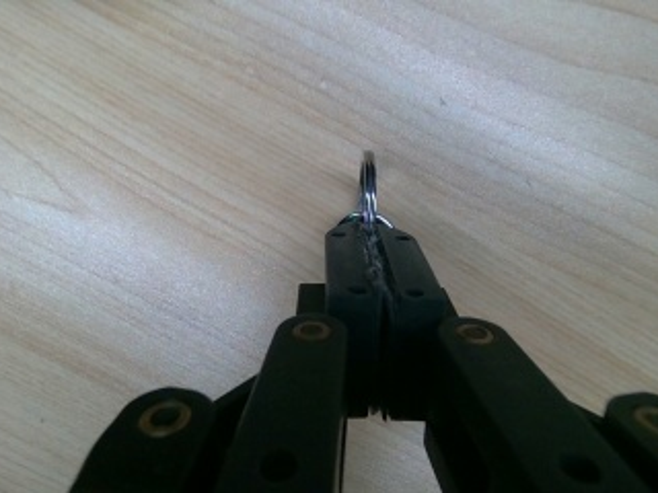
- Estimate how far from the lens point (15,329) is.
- roughly 12.4 centimeters
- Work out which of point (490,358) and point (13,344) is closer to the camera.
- point (490,358)
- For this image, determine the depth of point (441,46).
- roughly 12.1 centimeters
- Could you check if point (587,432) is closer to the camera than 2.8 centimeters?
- no
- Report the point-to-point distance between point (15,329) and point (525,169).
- roughly 14.9 centimeters
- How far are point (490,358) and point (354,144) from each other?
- roughly 7.4 centimeters
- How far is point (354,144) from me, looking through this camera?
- roughly 12.3 centimeters
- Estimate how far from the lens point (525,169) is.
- roughly 12.4 centimeters
